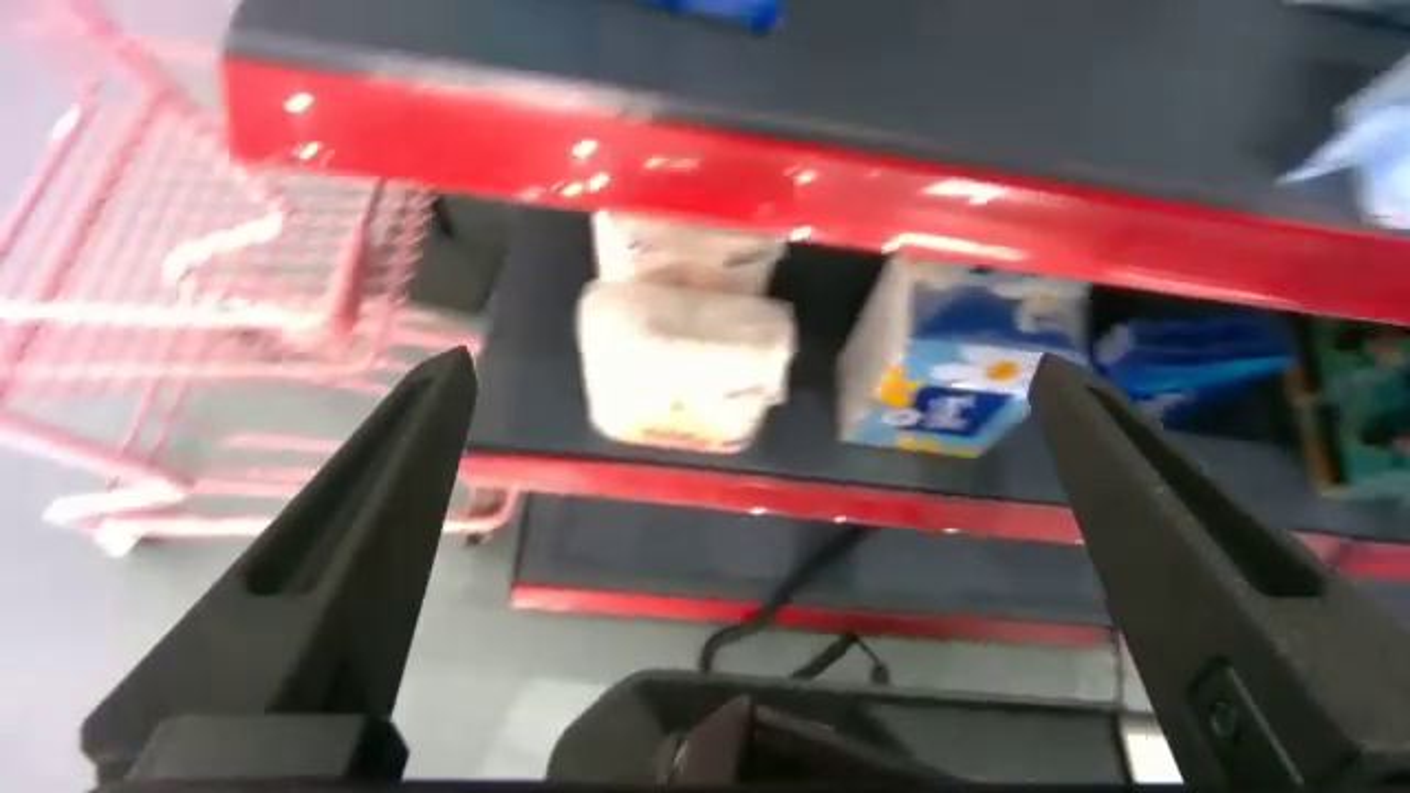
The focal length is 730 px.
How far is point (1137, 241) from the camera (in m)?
0.31
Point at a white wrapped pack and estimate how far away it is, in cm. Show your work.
Position in the image: (686, 362)
Opposite edges: (582, 357), (784, 380)
Size in the image = √((784 - 582)² + (380 - 357)²) = 203 px
Actual size ≈ 16.2 cm
Distance from the camera = focal length × actual size / size in the image = 730 × 16.2 / 203 = 58.3 cm
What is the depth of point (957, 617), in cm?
107.1
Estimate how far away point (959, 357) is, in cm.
54.2
